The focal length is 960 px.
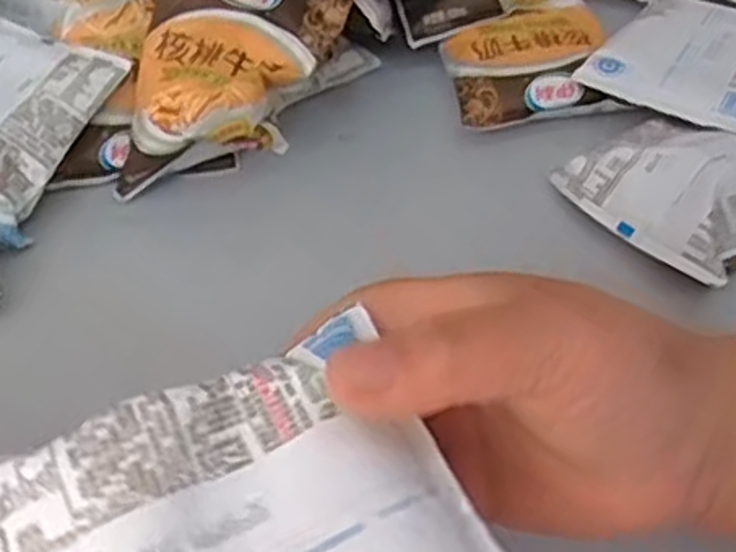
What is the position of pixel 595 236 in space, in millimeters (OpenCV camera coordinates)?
(104, -19, 437)

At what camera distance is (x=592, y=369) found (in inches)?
10.05

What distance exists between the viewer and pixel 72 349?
428mm

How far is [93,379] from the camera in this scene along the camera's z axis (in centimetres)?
43.1

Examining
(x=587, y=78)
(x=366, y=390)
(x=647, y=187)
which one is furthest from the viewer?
(x=587, y=78)

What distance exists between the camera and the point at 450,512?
253 millimetres

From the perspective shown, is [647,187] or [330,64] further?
[330,64]

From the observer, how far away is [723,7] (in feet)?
1.718

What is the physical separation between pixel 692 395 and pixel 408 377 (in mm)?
83

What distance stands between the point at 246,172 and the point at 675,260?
0.209 m

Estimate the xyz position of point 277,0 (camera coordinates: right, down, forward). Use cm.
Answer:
(-4.4, -13.3, 45.0)

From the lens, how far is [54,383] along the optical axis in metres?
0.426

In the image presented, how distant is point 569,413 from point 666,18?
0.324 m

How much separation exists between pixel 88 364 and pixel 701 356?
268mm

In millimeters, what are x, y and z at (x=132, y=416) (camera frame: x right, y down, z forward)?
(-60, 35, 249)

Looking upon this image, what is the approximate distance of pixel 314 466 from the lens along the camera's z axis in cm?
25.0

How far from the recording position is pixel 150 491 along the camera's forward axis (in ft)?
0.793

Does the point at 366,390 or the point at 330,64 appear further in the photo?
the point at 330,64

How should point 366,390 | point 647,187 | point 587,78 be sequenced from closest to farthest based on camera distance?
point 366,390 < point 647,187 < point 587,78

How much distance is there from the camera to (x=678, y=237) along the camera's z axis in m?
0.408

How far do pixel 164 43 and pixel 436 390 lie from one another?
10.62 inches

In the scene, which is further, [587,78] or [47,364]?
[587,78]

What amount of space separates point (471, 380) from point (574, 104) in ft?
0.889
